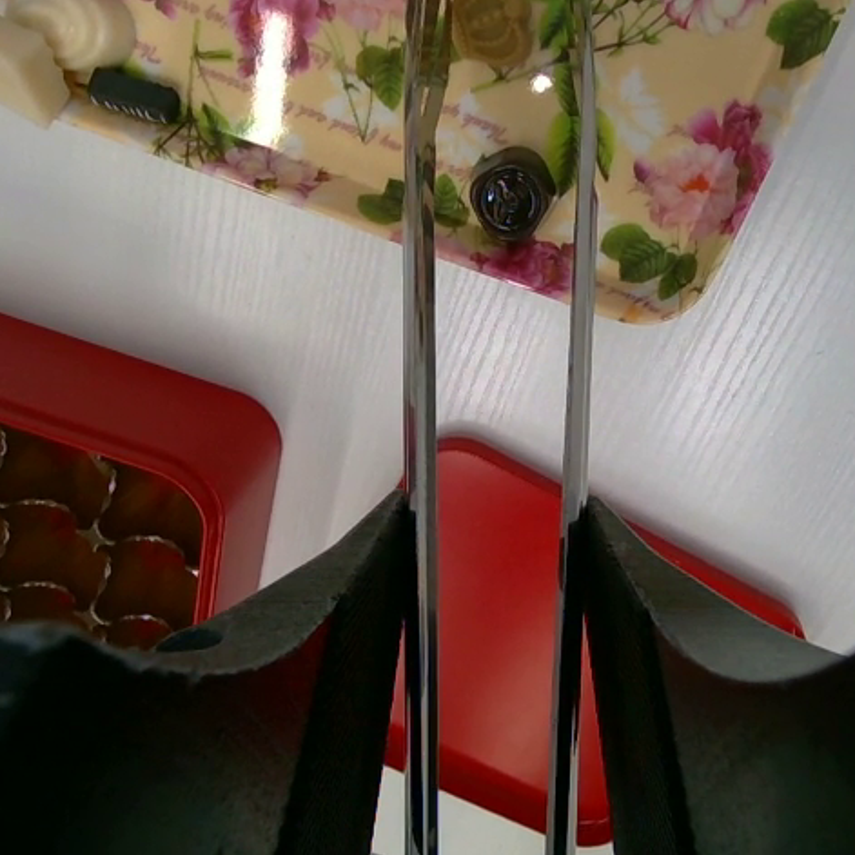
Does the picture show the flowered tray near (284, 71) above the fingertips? yes
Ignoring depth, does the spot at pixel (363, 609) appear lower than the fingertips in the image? yes
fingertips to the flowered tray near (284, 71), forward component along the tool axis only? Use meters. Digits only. 0.147
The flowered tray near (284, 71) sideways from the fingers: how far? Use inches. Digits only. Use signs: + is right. -2.7
